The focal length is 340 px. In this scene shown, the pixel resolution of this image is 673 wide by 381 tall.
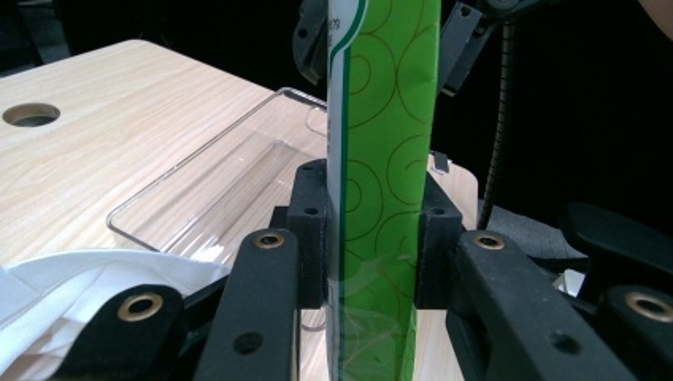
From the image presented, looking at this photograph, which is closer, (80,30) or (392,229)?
(392,229)

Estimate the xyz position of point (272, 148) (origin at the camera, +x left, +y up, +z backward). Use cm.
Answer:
(8.0, 5.3, -44.2)

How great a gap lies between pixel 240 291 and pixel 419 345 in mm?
273

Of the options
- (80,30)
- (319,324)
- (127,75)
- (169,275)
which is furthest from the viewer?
(80,30)

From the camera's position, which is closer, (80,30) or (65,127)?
(65,127)

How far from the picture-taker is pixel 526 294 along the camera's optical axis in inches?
2.40

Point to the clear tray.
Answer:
(199,183)

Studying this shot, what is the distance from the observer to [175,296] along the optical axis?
6.3 centimetres

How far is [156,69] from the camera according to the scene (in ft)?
1.69

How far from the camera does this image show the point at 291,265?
0.224ft

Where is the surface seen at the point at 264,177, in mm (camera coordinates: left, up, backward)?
(81, 15, -398)

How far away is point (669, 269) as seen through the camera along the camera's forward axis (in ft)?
1.20

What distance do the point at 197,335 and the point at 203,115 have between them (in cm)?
43.8

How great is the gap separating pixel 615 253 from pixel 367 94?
17.06 inches

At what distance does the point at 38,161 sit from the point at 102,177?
2.39 inches

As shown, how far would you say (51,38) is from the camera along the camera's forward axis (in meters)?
1.42

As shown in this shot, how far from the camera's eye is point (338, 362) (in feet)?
0.31

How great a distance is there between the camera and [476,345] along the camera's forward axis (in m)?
0.07
